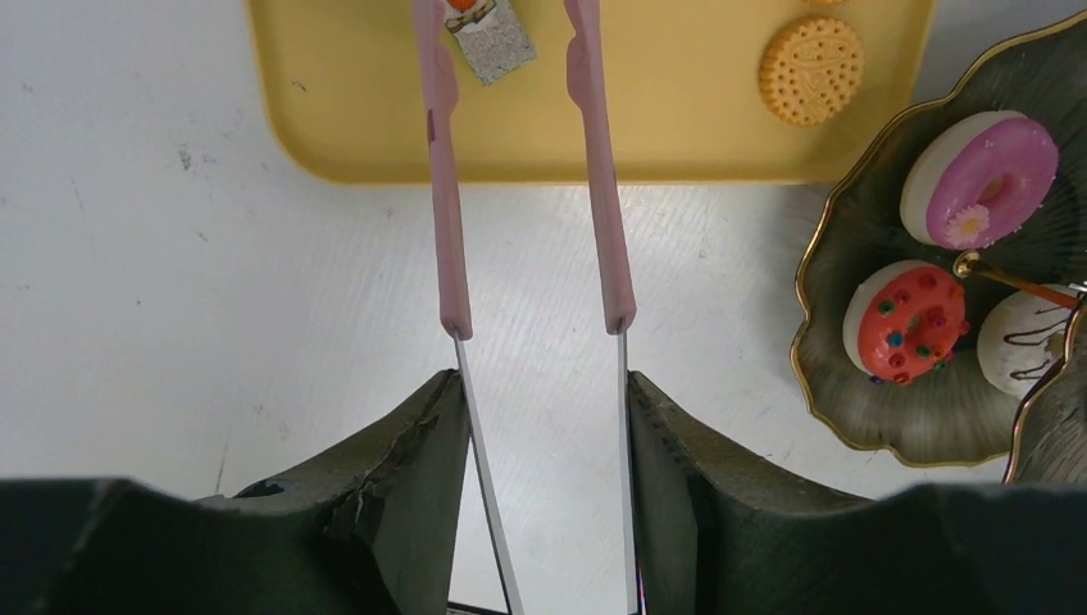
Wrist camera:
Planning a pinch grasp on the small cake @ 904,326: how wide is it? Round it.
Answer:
0.07 m
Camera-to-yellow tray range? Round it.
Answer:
0.28 m
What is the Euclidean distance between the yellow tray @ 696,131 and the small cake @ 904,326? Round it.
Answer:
0.15 m
